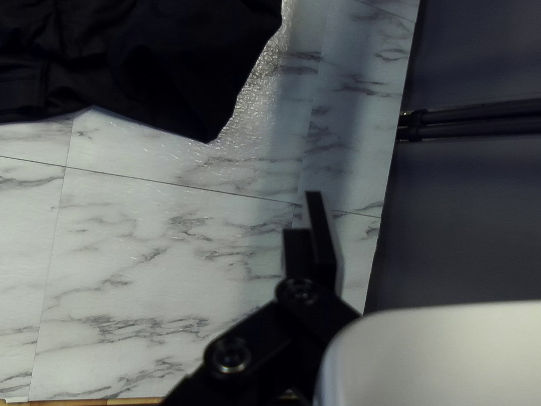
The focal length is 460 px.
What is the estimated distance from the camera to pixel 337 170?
27.09 inches

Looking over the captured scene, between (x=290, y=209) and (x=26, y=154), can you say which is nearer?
(x=26, y=154)

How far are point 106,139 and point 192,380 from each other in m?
0.497

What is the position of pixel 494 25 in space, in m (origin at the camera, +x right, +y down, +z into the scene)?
(0.306, -0.242, 0.633)

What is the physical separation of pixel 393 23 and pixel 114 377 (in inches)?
25.00

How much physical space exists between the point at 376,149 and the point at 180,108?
1.034 ft

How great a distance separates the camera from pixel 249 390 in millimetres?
93

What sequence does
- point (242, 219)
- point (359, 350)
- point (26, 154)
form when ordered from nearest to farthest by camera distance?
point (359, 350) → point (26, 154) → point (242, 219)

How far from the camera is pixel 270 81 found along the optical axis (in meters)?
0.628

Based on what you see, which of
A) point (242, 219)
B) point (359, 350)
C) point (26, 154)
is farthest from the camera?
point (242, 219)

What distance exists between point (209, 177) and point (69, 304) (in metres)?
0.227

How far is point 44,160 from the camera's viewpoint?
0.515 m

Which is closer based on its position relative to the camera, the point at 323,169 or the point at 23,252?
the point at 23,252

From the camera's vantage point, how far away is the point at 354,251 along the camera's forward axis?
715 millimetres

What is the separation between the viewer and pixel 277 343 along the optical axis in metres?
0.096

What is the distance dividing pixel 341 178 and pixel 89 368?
42.4 cm

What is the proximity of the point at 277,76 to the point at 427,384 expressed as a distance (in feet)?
1.967

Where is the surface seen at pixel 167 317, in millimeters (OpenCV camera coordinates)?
(-132, 147, 595)

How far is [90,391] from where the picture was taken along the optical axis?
563 mm

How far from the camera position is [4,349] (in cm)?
51.7

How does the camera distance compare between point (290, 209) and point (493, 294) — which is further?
point (290, 209)

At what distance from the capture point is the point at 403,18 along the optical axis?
71.2cm

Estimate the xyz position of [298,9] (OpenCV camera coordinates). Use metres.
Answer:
(0.038, -0.267, 0.635)
